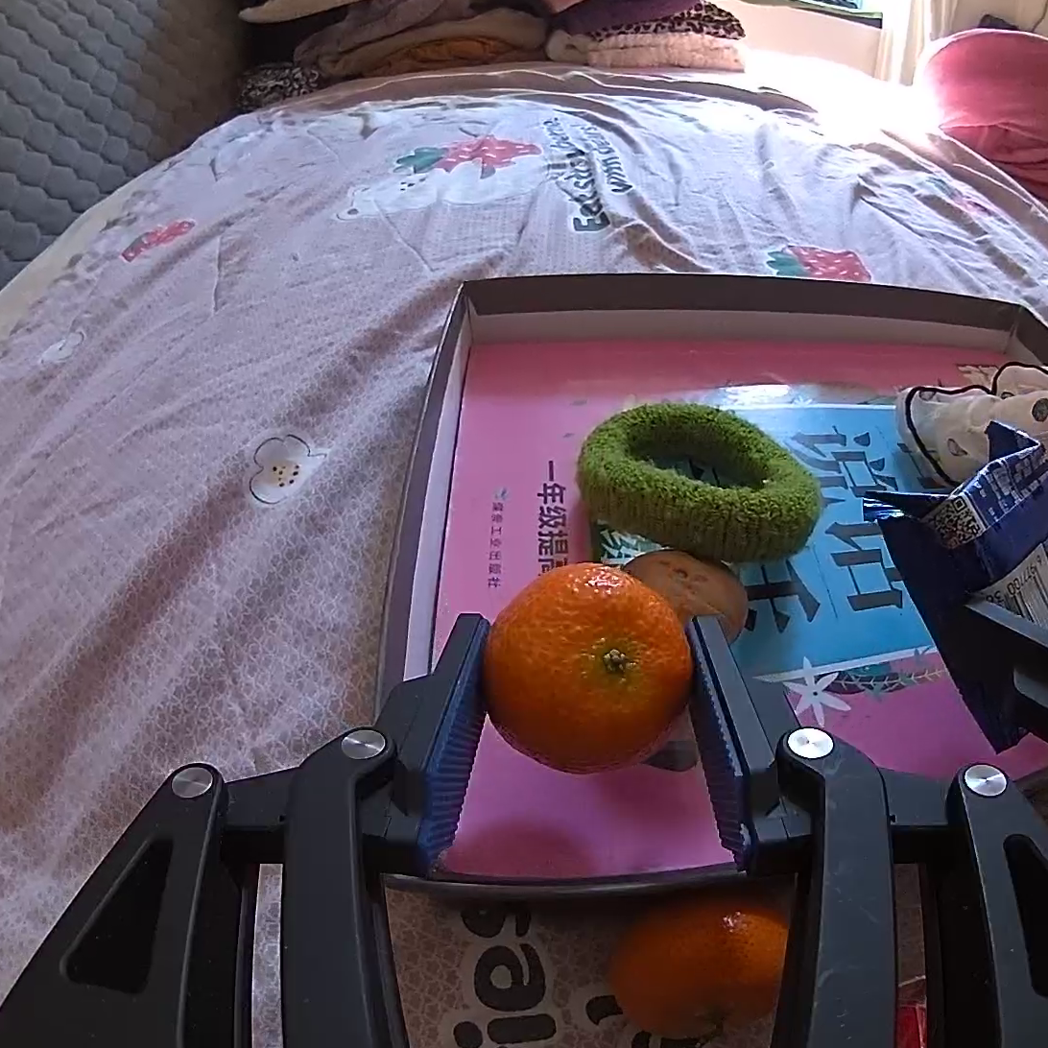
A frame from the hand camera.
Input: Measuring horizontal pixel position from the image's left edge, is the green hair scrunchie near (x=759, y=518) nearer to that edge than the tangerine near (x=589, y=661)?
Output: No
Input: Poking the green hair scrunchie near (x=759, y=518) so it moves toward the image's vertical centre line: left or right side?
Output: Right
